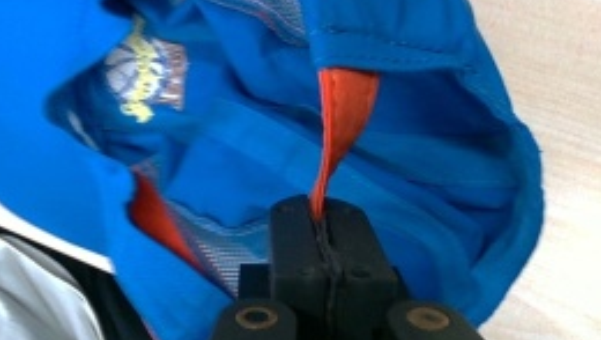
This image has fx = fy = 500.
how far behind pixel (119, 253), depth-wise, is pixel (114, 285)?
146 mm.
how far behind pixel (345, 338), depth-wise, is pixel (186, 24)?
140 mm.
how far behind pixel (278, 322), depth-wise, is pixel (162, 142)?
155 mm.
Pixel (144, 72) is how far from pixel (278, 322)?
183 mm.
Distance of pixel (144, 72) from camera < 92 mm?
No.
